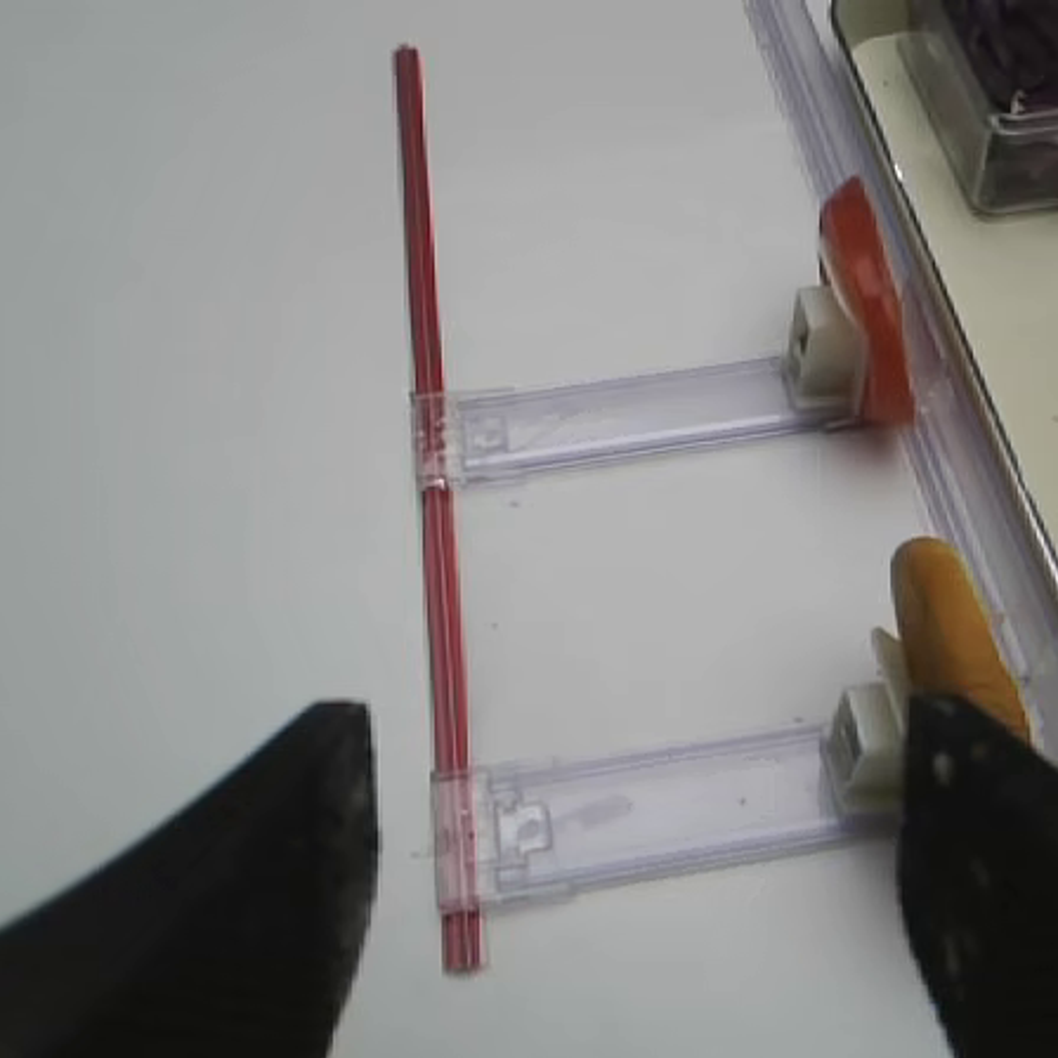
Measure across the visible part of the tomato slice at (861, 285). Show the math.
True size ≈ 8.2 cm
Edge pixels: (840, 185), (892, 423)
Size in pixels = sqrt((892 - 840)^2 + (423 - 185)^2) = 244 px
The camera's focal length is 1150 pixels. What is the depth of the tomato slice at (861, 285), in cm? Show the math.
Depth = focal length * true size / size in pixels = 1150 * 8.2 / 244 = 38.6 cm
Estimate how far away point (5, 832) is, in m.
0.337
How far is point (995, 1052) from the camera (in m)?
0.096
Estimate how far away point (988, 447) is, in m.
0.384
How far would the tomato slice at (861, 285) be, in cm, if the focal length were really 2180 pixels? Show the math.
Depth = focal length * true size / size in pixels = 2180 * 8.2 / 244 = 73.3 cm
